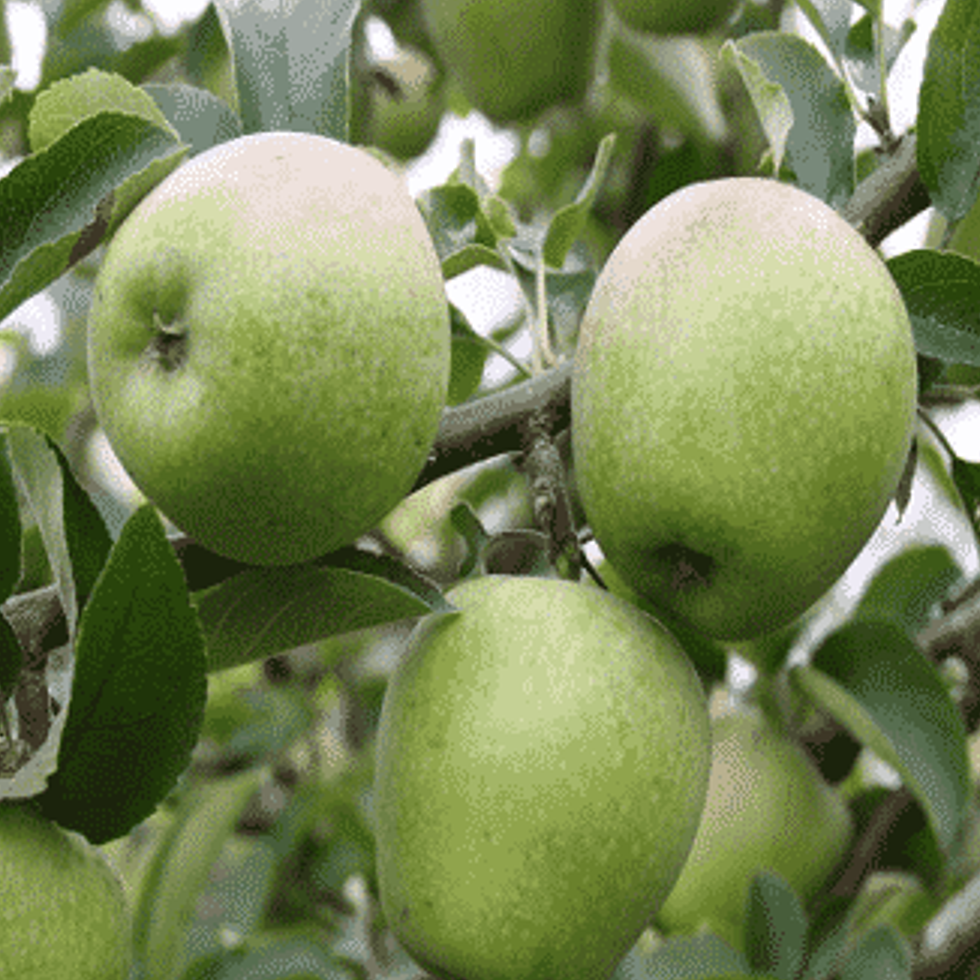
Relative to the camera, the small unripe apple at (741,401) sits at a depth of 41.9 cm.
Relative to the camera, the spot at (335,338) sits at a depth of 39.8 cm.
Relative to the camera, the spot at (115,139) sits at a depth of 43.1 cm.
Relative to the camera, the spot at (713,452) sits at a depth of 41.9 cm.
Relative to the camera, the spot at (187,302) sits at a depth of 40.8 cm.
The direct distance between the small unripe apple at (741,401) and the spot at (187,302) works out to 9.6 cm.
